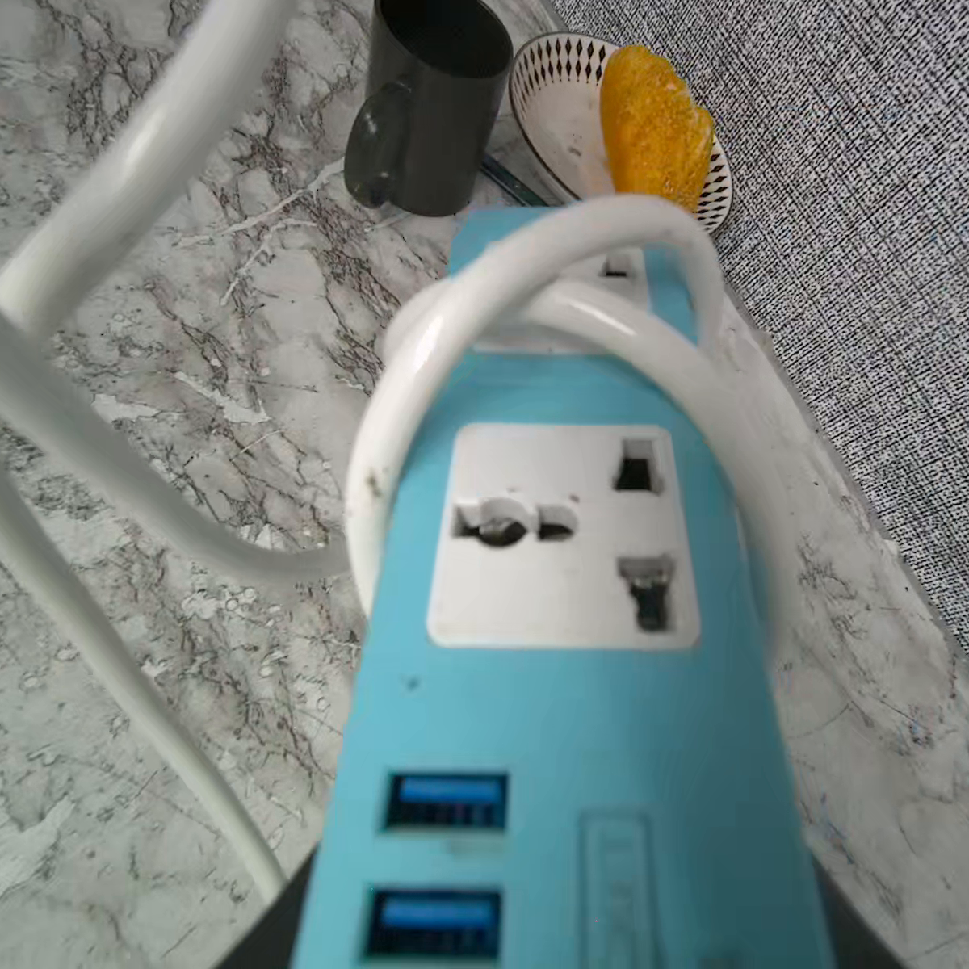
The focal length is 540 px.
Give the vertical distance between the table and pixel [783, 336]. 0.027 m
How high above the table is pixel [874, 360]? 0.077 m
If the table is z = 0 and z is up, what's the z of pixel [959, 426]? 0.099 m
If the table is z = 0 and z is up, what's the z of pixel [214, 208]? 0.000 m
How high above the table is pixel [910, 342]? 0.104 m
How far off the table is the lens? 0.298 m
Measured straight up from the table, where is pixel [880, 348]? 0.085 m
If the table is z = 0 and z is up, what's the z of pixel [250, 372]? 0.000 m
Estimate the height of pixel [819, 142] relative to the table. 0.128 m
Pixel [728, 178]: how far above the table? 0.063 m
